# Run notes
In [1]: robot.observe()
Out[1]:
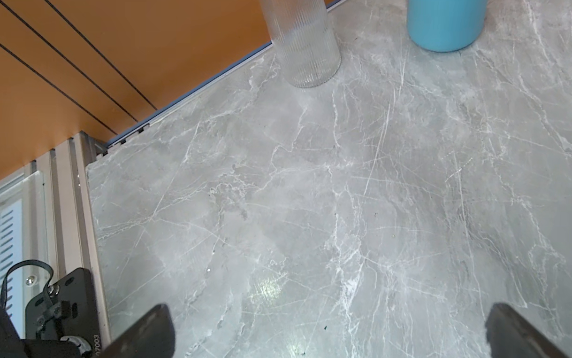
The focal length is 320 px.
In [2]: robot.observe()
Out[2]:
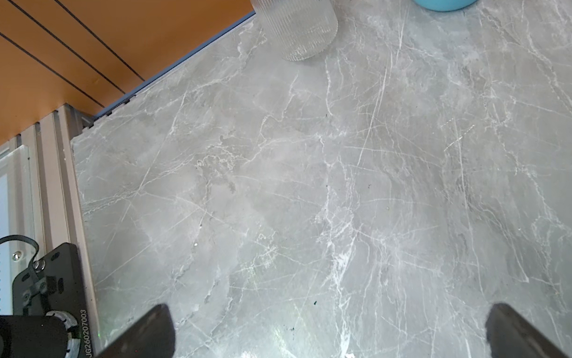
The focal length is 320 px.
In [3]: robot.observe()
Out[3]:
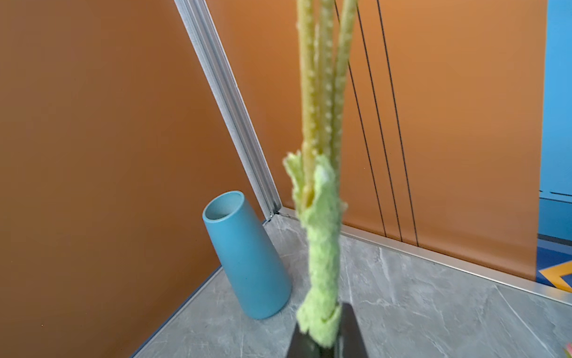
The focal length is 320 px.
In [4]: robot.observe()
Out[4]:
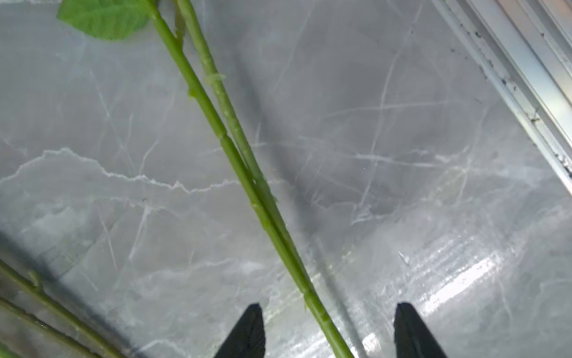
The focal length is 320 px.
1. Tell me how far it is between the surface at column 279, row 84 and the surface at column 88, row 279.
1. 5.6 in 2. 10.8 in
1
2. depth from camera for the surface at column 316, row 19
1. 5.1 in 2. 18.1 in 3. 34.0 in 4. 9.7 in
1
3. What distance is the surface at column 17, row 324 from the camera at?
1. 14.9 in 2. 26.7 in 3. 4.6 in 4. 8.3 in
4
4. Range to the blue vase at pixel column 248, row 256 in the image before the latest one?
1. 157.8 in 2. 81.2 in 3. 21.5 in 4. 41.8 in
3
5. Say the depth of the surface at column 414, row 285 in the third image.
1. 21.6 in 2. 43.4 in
1
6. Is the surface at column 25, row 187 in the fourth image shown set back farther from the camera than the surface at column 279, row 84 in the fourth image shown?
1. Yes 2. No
1
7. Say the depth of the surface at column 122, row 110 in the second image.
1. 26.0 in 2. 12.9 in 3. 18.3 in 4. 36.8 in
3
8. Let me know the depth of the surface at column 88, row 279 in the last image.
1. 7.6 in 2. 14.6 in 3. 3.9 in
1
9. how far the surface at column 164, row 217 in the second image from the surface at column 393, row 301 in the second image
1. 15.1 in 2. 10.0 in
2
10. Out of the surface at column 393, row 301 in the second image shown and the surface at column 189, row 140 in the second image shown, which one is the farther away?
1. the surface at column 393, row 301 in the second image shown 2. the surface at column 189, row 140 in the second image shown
2
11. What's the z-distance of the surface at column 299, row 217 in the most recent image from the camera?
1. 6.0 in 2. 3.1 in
1
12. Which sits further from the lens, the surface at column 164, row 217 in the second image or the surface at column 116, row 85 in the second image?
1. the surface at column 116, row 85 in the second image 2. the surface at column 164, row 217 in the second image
1
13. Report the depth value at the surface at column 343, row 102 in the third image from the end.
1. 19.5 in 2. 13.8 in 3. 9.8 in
2
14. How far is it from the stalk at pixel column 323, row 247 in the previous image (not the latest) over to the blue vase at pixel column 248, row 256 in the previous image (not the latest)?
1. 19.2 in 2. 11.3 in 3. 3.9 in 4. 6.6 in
1
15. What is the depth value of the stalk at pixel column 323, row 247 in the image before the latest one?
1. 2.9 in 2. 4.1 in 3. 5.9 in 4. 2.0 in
1
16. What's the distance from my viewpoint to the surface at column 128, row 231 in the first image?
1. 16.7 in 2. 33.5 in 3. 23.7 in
1
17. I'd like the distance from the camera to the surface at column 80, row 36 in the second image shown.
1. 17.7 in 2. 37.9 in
1
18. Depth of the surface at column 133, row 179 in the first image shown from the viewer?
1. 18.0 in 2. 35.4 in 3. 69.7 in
1
